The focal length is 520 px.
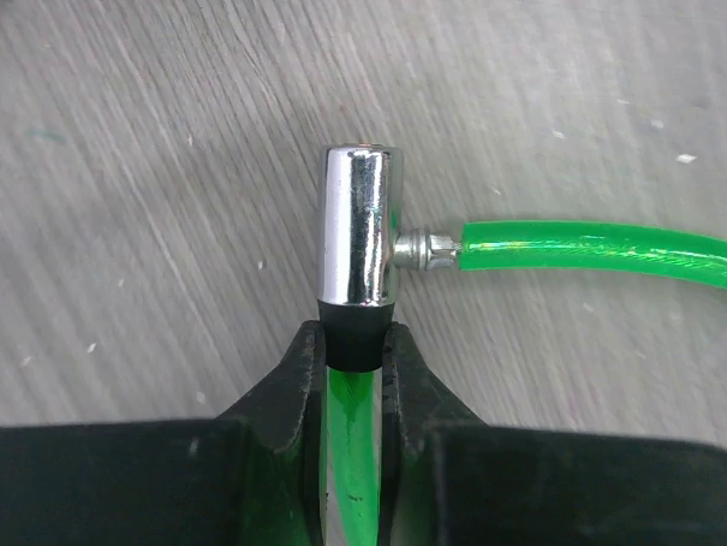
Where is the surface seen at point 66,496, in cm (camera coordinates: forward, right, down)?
(3.1, -1.8, 1.4)

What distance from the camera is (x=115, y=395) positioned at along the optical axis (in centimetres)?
18.3

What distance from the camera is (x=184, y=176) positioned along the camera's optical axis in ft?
0.530

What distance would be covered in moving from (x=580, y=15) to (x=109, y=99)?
0.455 feet

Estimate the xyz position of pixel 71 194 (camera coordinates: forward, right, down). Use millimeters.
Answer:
(166, -95, -26)

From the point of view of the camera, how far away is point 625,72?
0.143m

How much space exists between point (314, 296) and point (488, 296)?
0.181ft

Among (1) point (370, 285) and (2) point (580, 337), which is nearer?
(1) point (370, 285)

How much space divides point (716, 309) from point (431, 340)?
86 mm

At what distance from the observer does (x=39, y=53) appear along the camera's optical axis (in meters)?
0.156

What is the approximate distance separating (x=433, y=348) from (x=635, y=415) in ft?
0.226

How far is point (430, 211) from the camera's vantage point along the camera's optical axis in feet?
0.517

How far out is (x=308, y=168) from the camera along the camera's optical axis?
158 mm

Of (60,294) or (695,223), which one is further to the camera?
(60,294)

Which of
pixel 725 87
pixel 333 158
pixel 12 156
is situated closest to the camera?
pixel 333 158

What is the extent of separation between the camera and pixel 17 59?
15.7cm

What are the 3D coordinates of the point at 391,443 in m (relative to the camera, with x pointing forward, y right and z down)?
(0.066, 0.003, 0.022)

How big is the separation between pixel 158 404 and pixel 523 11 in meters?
0.171

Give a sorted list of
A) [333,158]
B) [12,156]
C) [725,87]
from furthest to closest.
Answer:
1. [12,156]
2. [725,87]
3. [333,158]

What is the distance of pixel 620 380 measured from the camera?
165mm

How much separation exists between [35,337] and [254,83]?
118mm

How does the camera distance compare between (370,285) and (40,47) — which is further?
(40,47)

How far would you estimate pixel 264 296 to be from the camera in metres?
0.169
